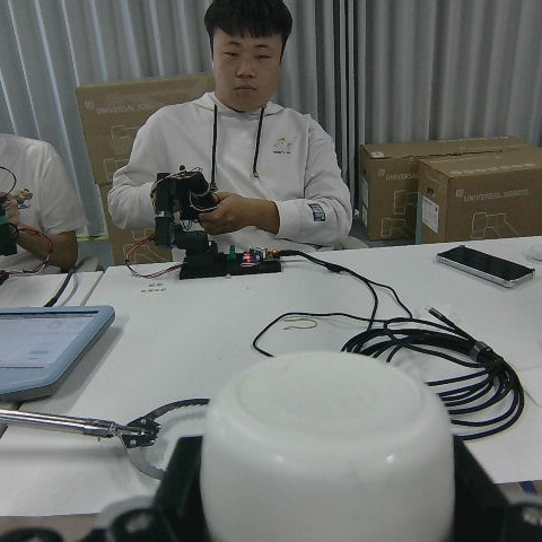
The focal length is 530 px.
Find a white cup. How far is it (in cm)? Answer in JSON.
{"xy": [328, 448], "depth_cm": 10.4}
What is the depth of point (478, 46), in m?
3.07
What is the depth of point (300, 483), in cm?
10.1
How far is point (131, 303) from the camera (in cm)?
93.8
